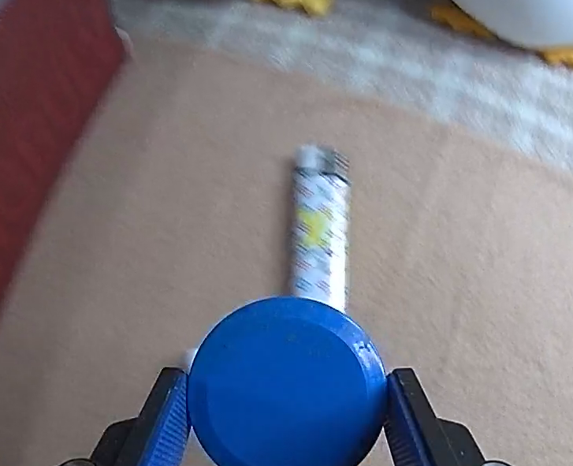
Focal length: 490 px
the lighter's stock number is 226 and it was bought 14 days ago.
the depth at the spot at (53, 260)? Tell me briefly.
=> Roughly 22.9cm from the viewpoint.
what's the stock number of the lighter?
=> the lighter's stock number is 226.
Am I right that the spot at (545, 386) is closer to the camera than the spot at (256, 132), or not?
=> Yes.
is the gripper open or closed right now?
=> closed around something
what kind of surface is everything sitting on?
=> it's a plain tan, brownish surface that looks like cardboard.
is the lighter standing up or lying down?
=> the lighter is lying down flat.
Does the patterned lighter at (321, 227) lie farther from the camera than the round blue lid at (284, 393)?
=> Yes.
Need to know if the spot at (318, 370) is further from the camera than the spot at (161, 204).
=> No.
